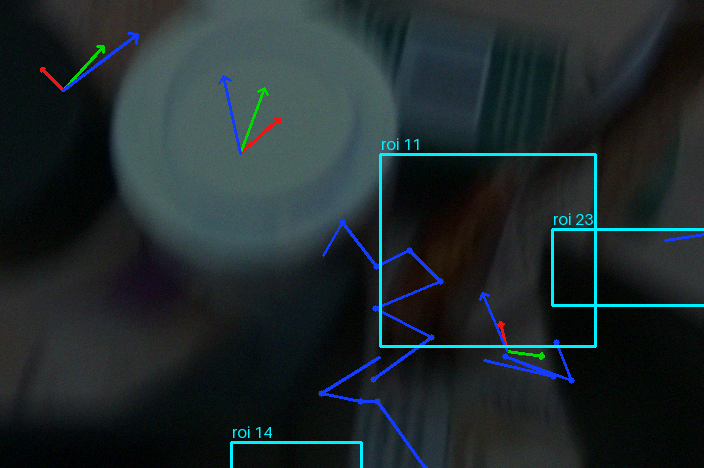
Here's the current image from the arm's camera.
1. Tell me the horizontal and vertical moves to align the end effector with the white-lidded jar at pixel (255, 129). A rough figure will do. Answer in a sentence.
Before approaching the white-lidded jar at pixel (255, 129), the arm must first move 3 cm left and 2 cm up.
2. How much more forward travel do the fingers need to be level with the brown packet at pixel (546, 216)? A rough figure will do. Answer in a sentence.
The forward distance from the fingertips along the gripper's pointing direction to the brown packet at pixel (546, 216) is 2 cm.
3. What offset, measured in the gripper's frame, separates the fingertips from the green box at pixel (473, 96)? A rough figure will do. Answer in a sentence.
The three-part move needed to put the fingertips on the green box at pixel (473, 96) is 1 cm right, 0 cm up and 8 cm forward.
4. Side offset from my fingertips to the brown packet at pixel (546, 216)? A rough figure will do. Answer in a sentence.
The side offset from the fingertips to the brown packet at pixel (546, 216) works out to 2 cm right.
